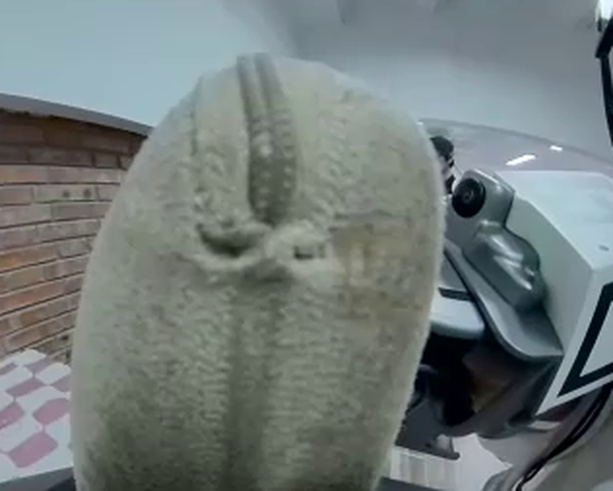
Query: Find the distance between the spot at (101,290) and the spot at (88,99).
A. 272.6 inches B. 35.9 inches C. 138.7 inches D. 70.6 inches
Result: B
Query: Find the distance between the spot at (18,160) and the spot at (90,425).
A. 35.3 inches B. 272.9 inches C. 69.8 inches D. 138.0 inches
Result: A
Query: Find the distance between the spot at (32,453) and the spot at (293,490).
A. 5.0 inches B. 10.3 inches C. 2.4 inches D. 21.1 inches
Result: D
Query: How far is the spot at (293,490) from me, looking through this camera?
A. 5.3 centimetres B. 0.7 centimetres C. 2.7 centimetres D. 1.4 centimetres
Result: A
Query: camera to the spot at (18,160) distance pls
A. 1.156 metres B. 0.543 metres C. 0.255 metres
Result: B
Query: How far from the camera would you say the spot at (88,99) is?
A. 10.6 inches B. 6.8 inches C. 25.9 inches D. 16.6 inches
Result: C
